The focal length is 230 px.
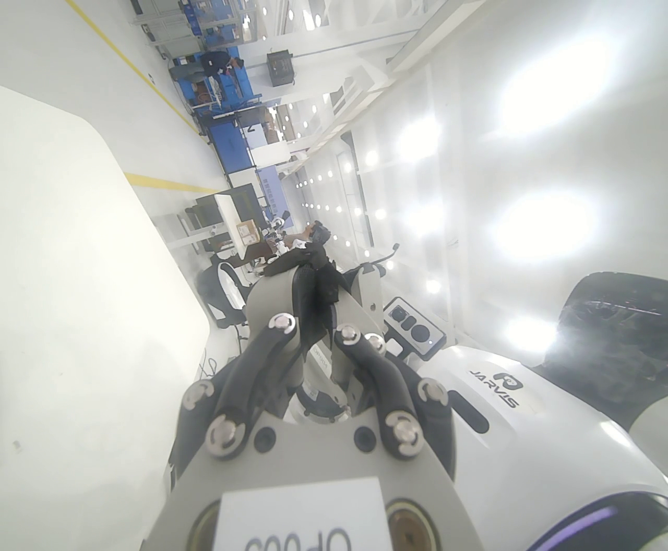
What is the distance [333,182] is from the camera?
22.968 ft

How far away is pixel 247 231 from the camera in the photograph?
2559 mm

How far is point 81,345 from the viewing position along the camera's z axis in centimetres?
32.2

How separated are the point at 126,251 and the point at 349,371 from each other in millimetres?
582

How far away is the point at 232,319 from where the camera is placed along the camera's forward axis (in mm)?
2545

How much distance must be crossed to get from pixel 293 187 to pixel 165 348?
22.184ft

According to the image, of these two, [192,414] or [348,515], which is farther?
[192,414]

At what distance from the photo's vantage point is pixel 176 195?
9.334ft

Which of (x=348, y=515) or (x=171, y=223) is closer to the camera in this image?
(x=348, y=515)

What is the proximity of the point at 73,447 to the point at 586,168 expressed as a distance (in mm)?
4534

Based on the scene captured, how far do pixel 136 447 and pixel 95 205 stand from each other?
1.408 ft

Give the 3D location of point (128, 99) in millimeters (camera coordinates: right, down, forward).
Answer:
(-2018, -1822, 2433)

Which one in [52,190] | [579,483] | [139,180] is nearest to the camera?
[579,483]

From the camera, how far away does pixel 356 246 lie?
731.1cm

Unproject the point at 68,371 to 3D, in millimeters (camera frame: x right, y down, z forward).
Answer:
(-319, 123, 294)

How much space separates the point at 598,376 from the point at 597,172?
12.778ft

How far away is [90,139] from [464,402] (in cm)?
87.9

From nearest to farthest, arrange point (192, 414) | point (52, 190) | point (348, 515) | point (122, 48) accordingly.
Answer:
point (348, 515) < point (192, 414) < point (52, 190) < point (122, 48)

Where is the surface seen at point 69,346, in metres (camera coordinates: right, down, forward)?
(-0.331, 0.096, 0.306)

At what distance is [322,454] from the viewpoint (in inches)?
2.44

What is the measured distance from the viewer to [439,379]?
1.355ft

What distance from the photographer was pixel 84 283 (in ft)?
1.187

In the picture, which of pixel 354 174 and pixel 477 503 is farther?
pixel 354 174
